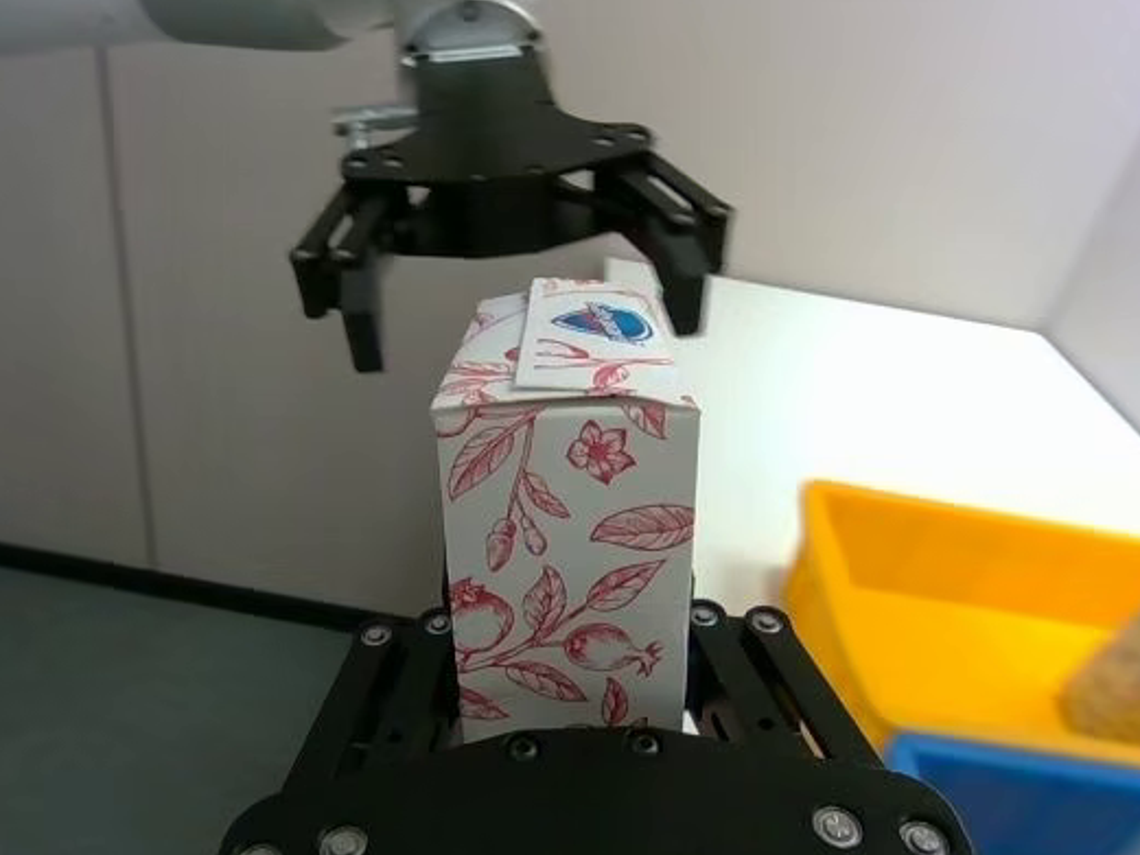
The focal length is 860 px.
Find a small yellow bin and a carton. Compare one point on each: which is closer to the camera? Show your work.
Small yellow bin: pixel (950, 619), depth: about 48.8 cm
Carton: pixel (565, 412), depth: about 12.1 cm
Compare the depths: 12.1 < 48.8
Closer to the camera: carton
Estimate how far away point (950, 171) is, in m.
0.836
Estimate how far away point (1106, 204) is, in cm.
82.1
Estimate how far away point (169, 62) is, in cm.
83.3
